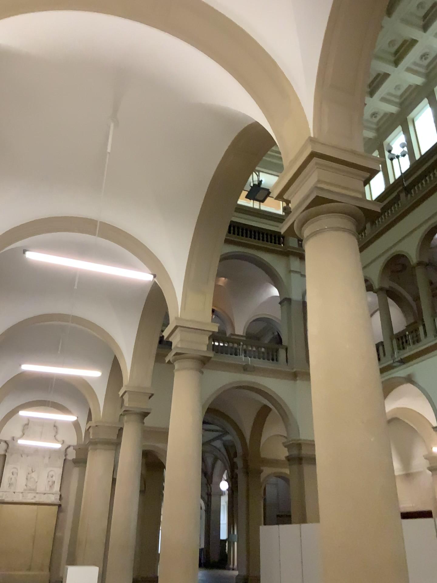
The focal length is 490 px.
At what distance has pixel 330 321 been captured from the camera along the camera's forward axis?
3.76 metres

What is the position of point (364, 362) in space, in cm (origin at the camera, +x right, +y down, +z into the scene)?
(108, 54, 363)

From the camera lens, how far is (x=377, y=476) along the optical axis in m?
3.22

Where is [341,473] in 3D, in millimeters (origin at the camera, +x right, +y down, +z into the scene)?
(816, 1228, 3262)

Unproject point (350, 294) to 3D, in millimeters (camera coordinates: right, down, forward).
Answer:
(1040, 30, 3869)

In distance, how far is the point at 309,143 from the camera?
4461 mm

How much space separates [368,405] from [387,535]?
82cm

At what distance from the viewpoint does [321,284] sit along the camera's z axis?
396cm

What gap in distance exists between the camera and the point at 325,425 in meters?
3.44

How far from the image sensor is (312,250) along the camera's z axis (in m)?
4.19

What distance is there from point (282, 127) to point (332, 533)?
11.2ft

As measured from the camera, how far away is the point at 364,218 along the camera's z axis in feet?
14.4

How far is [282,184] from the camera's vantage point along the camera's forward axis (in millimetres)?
4559

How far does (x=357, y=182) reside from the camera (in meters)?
4.39
